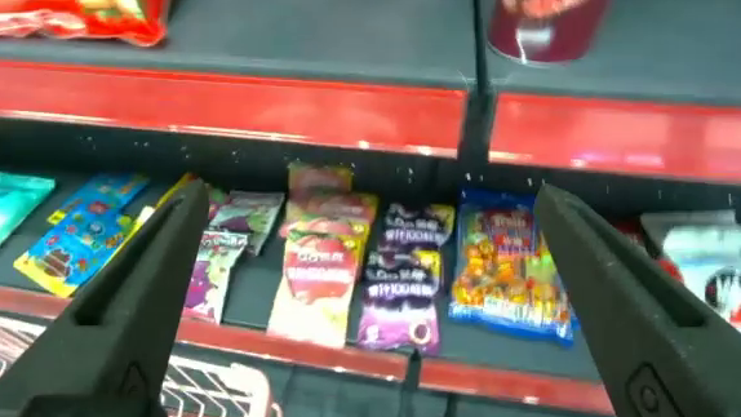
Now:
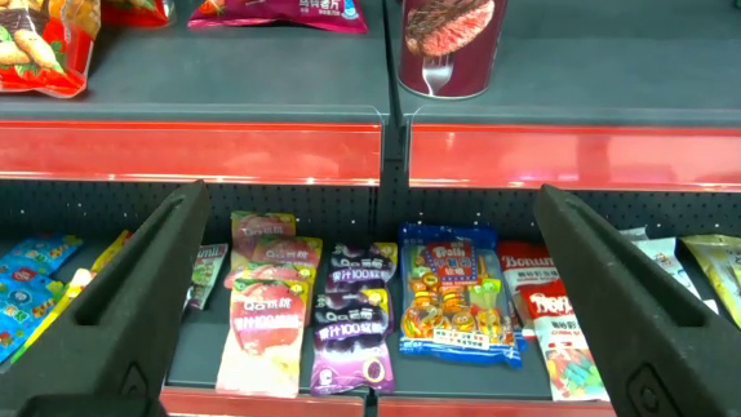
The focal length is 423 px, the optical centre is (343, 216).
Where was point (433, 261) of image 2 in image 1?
[490, 228]
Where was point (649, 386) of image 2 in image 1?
on the gripper
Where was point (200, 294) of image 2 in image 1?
[256, 241]
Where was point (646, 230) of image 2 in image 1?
[735, 214]
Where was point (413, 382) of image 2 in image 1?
[459, 347]
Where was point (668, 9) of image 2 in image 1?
out of view
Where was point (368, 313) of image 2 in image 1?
[419, 274]
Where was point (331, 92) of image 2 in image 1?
[412, 52]
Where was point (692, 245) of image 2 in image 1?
out of view
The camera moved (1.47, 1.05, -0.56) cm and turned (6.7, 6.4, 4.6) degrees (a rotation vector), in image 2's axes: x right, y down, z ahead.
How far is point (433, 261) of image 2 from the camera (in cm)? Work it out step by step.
Match in image 1: (490, 228)
Lens distortion: small
Without the rotation = (490, 228) rotated by (-6.7, -6.4, -4.6) degrees = (442, 267)
Shift in x = 442 - 433 = 9 px, too small to triangulate
Estimated depth ≈ 66.0 cm
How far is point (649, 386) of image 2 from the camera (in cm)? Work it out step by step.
Match in image 1: it moves with the camera, so can't triangulate
Estimated depth ≈ 7.8 cm
